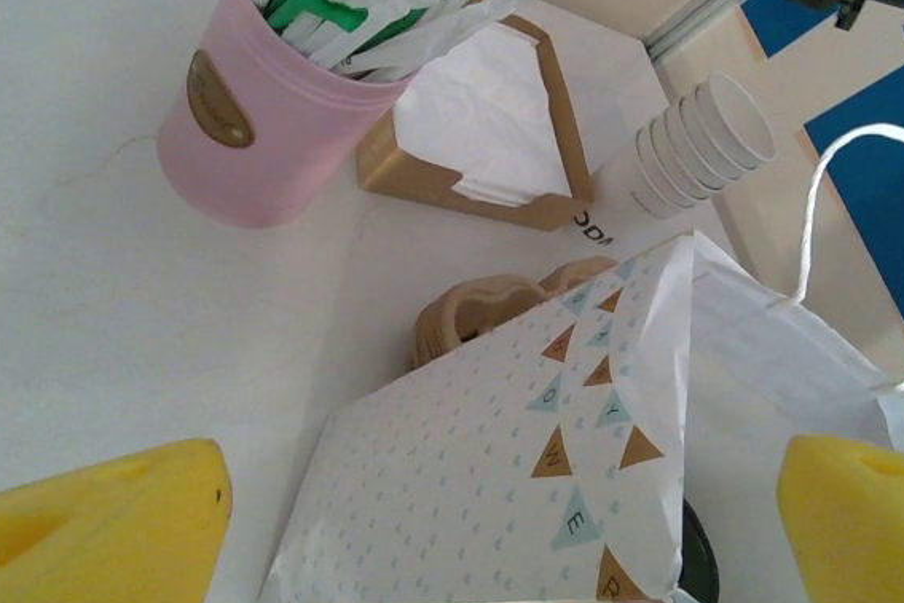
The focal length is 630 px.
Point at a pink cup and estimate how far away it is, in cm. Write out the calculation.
Location: (263, 123)
Edges: (190, 70), (337, 166)
Apparent size = sqrt((337 - 190)^2 + (166 - 70)^2) = 176 px
Real size ≈ 9.3 cm
Depth = focal length * real size / apparent size = 630 * 9.3 / 176 = 33.3 cm
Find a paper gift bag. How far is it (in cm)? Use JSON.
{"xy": [512, 474], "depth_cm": 19.6}
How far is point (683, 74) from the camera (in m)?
0.973
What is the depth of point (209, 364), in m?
0.354
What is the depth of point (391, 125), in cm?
45.5
